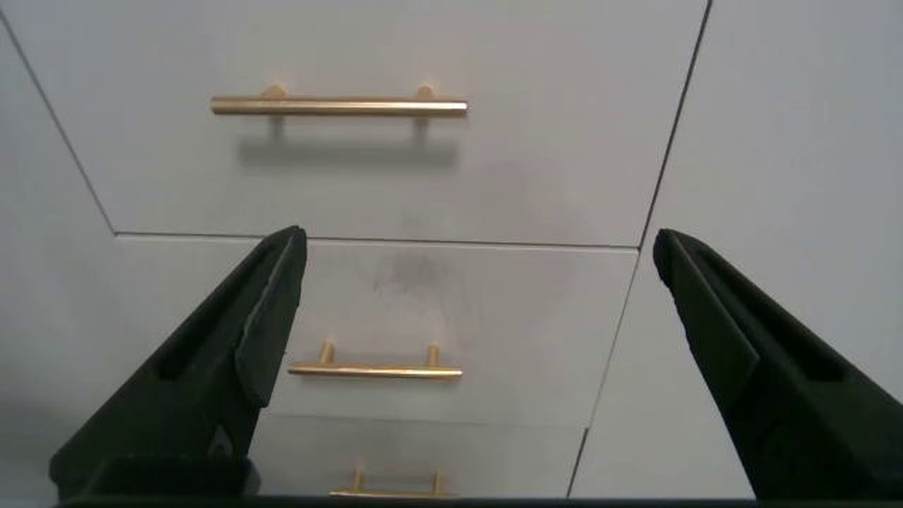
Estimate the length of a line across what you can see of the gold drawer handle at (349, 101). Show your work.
Real size ≈ 15.7 cm
Edges: (210, 100), (466, 102)
Size in the image = √((466 - 210)² + (102 - 100)²) = 256 px
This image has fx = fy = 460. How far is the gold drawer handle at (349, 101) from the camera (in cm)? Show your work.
Distance from the camera = focal length × real size / size in the image = 460 × 15.7 / 256 = 28.2 cm
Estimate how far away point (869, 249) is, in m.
0.38
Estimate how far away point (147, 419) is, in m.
0.07
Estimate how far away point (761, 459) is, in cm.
8.1
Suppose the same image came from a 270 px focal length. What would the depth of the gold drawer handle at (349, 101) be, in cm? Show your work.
Distance from the camera = focal length × real size / size in the image = 270 × 15.7 / 256 = 16.6 cm
